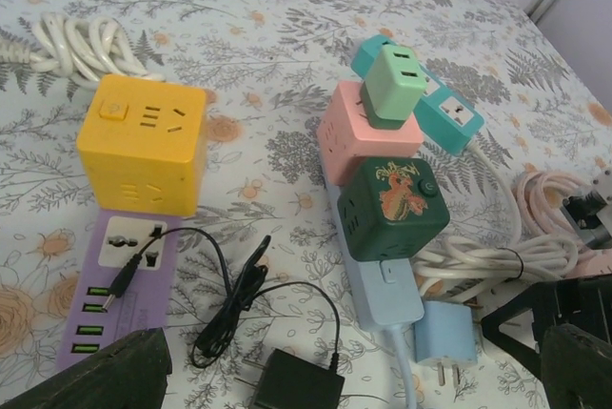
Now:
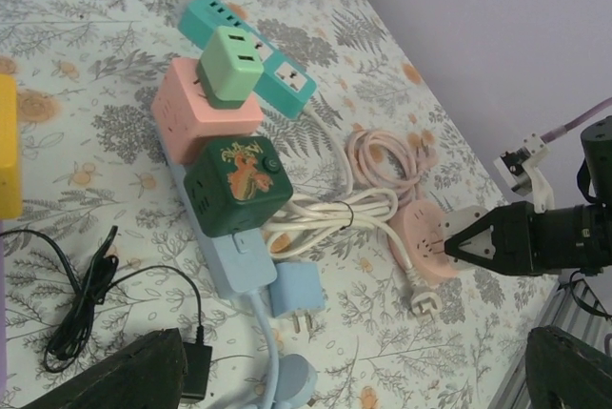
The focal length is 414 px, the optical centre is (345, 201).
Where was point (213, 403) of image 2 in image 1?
out of view
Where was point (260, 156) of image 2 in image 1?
[416, 178]
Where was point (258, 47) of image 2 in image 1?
[425, 81]
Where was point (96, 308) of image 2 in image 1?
[242, 314]
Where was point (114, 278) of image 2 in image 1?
[262, 288]
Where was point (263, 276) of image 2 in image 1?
[408, 311]
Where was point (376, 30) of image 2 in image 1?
[557, 68]
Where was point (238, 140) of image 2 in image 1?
[394, 160]
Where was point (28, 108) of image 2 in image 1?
[218, 130]
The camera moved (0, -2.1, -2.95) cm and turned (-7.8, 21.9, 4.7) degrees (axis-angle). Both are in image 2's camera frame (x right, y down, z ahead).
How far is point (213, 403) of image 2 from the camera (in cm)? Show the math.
Same point in image 1: out of view, so can't triangulate
Estimated depth: about 29.0 cm
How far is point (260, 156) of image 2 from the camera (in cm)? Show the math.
Same point in image 1: (416, 178)
Lens distortion: small
Without the rotation = (416, 178) rotated by (7.8, -21.9, -4.7) degrees = (251, 120)
Parallax in y = 120 - 156 = -36 px
Pixels from centre = 120 - 201 = -81 px
Depth = (focal length * move down - pixels from centre * move ahead) / parallax = (414 * (-2.1) - (-81) * (-2.95)) / (-36) = (-869.4 - 238.95) / (-36) = -1108.35 / (-36) = 30.8 cm
